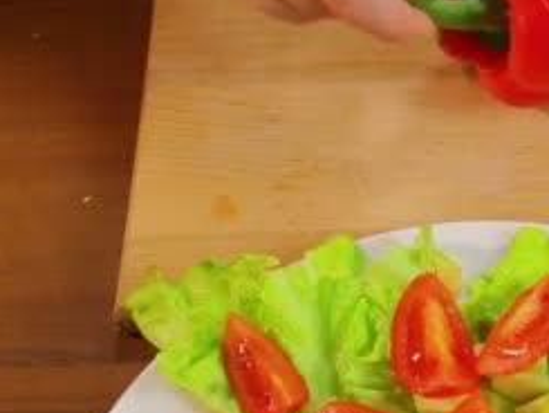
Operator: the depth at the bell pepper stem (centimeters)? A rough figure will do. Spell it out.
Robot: ninety centimetres
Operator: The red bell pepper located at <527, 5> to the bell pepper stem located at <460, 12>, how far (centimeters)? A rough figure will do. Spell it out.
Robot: three centimetres
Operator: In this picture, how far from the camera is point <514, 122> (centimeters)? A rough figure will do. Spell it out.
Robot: ninety-two centimetres
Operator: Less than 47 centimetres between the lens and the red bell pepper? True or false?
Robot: false
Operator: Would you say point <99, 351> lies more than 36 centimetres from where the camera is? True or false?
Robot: true
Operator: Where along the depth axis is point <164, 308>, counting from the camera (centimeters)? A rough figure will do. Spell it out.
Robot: eighty-two centimetres
